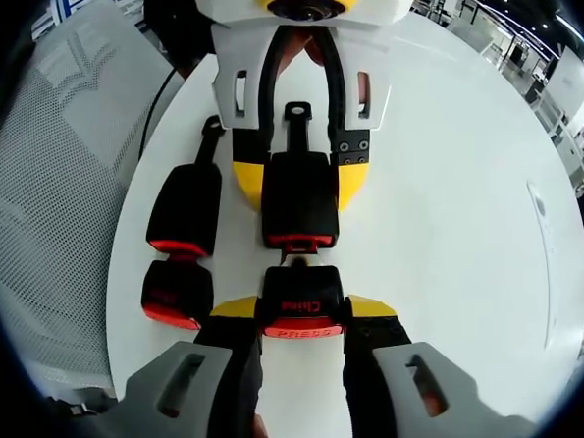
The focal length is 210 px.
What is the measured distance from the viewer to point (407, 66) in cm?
26.6

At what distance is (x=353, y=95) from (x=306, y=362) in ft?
0.55

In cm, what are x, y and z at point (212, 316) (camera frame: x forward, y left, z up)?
(8.4, 3.7, -4.5)

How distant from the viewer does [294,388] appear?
11.1 cm

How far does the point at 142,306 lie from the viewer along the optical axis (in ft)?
0.35

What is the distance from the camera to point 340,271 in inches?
5.66

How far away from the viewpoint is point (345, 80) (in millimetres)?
83

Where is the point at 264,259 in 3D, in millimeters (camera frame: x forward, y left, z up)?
(147, 20, -29)

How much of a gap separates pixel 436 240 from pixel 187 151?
0.25 meters

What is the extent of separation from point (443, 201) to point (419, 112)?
0.14 metres

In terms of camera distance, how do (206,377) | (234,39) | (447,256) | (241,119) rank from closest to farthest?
(206,377), (234,39), (241,119), (447,256)

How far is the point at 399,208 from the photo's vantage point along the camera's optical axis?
6.41 inches

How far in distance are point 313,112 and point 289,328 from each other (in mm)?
206

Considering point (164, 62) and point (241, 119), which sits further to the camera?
point (164, 62)

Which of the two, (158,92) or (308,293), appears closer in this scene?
(308,293)

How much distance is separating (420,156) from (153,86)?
365 millimetres

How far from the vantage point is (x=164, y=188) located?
0.14m

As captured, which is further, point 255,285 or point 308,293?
point 255,285

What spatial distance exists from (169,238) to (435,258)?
0.21 metres

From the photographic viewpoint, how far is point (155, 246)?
12.5 cm

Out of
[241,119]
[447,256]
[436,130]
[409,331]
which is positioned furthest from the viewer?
[436,130]

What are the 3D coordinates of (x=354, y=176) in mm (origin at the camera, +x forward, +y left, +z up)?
(126, -40, 27)

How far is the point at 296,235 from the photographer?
0.411 feet
